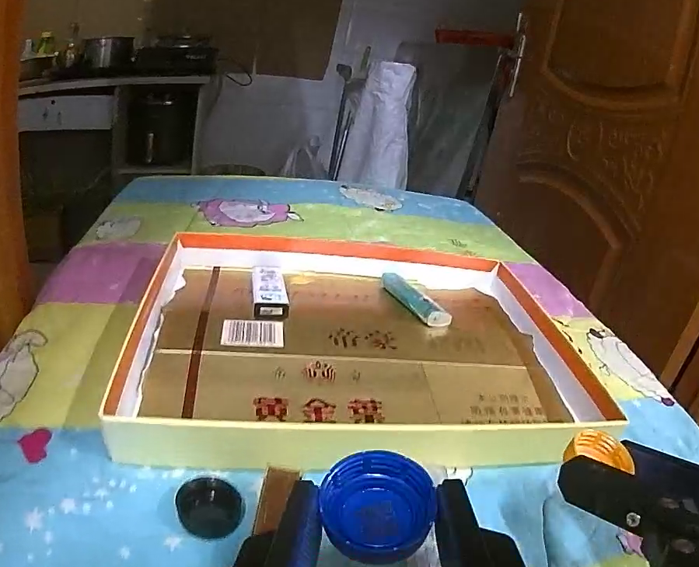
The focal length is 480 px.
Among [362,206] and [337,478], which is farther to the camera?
[362,206]

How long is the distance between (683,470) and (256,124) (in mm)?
2236

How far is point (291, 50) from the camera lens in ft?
6.721

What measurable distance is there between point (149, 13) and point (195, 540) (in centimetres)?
228.8

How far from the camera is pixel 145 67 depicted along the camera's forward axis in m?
1.521

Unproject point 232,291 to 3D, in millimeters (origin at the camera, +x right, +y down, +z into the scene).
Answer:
(-93, 5, 376)

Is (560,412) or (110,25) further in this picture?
(110,25)

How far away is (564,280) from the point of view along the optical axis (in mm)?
918

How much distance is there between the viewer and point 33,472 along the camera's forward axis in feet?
0.622

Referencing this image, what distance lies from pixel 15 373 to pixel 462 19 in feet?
8.107

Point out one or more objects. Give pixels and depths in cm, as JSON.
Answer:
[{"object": "teal tube", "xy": [415, 298], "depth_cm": 38.0}, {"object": "black cap", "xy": [207, 506], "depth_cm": 18.8}, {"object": "small carton", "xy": [270, 292], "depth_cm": 34.9}, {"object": "blue bottle cap", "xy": [379, 516], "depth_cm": 10.9}, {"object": "shallow box", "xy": [355, 438], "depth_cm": 21.8}]

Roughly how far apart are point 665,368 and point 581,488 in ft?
2.085

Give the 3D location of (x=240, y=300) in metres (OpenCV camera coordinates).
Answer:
(-0.083, 0.012, 0.360)

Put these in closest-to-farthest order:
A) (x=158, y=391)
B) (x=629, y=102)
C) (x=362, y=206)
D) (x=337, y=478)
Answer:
(x=337, y=478) → (x=158, y=391) → (x=362, y=206) → (x=629, y=102)

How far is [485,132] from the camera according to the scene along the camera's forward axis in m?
1.348

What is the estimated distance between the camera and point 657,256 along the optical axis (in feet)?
2.172

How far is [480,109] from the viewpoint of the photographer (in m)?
1.440

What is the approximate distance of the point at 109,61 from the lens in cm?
152.9
